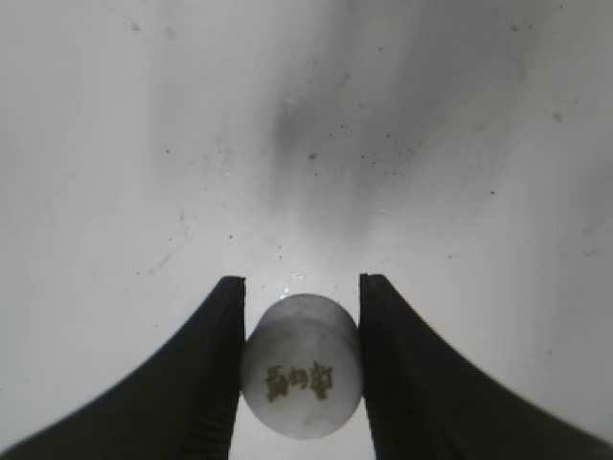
Prompt: Tell me the distance from the camera to the spot at pixel 206,386. In millimetres, please.
Response: 75 mm

Prompt: Estimate depth: the point seen at 300,366. In millimetres, please.
Response: 104 mm

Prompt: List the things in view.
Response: Two dark gripper fingers, a whitish round object with brown marks

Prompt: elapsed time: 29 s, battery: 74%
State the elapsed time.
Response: 29 s

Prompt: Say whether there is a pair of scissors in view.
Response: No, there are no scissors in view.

Prompt: Tell me how far into the scene the spot at pixel 489,35 sits, measured from the camera. In millimetres, please.
Response: 127 mm

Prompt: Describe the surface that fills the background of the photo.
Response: A pale, speckled, scuffed surface

Prompt: What is the depth separation between the spot at pixel 346,391 and the spot at pixel 42,111, the farther of the two? In millimetres, please.
Response: 47 mm

